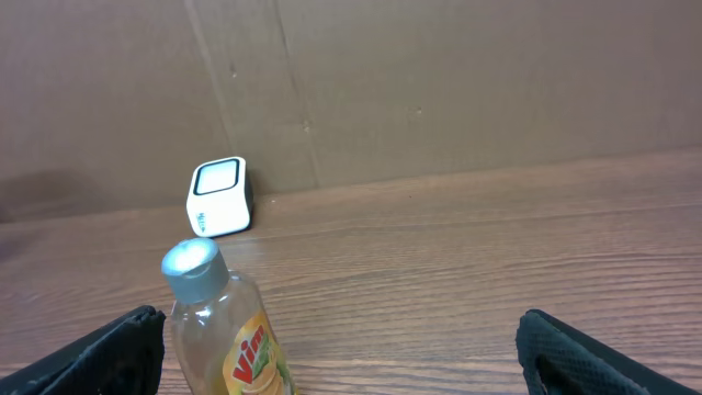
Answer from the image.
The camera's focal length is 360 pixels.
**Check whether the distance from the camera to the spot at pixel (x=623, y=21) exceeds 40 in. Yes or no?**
No

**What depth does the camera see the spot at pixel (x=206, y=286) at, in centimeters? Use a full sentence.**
From where the picture was taken, the spot at pixel (x=206, y=286) is about 19.7 cm away.

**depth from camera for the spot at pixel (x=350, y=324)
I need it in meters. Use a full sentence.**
The spot at pixel (x=350, y=324) has a depth from the camera of 0.346 m.

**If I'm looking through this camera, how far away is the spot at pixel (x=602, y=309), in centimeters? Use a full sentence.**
In this image, the depth of the spot at pixel (x=602, y=309) is roughly 30.6 cm.

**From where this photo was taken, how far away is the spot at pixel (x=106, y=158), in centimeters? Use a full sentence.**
From the viewpoint of this photo, the spot at pixel (x=106, y=158) is 70.5 cm away.

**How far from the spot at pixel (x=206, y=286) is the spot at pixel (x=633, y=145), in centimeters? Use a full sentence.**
The 3D distance between the spot at pixel (x=633, y=145) and the spot at pixel (x=206, y=286) comes to 64.2 cm.

